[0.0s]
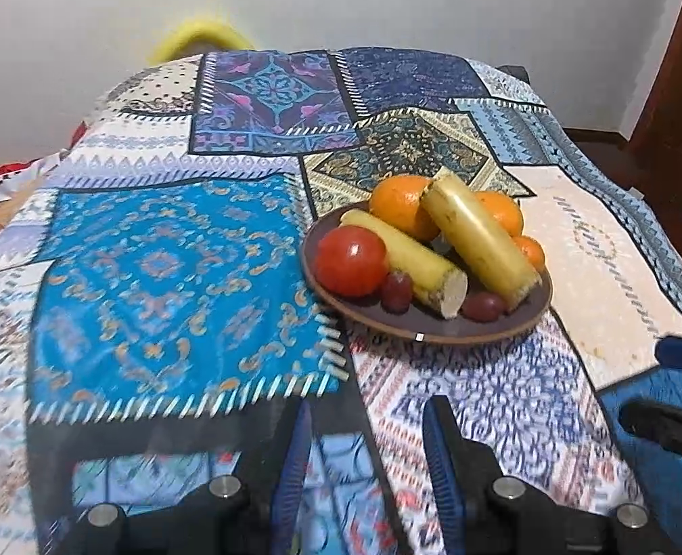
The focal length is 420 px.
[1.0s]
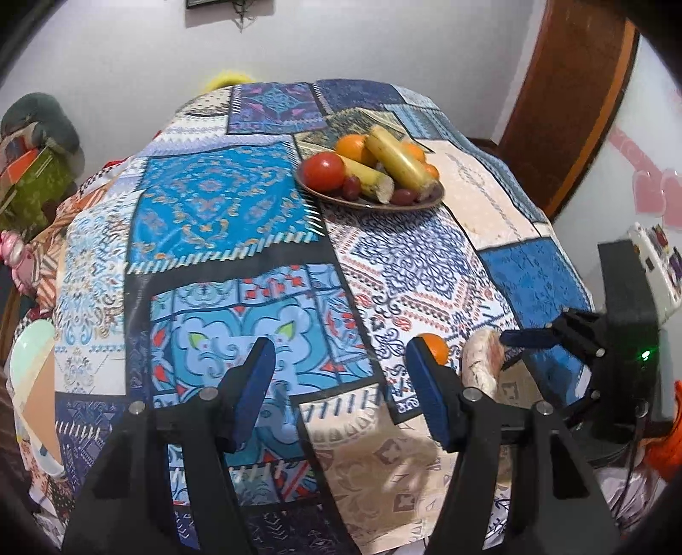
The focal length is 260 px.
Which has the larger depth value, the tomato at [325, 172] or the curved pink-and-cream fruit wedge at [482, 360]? tomato
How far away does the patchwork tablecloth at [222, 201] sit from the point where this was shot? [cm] 28.0
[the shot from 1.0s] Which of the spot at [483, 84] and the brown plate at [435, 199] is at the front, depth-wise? brown plate at [435, 199]
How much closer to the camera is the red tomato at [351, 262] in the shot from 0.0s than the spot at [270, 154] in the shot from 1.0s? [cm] 11.2
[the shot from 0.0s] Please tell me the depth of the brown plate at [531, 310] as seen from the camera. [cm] 27.2
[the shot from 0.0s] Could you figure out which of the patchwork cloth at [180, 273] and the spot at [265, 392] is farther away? patchwork cloth at [180, 273]
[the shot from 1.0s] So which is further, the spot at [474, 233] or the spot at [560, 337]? spot at [474, 233]
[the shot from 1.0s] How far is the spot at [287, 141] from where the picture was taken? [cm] 41.3
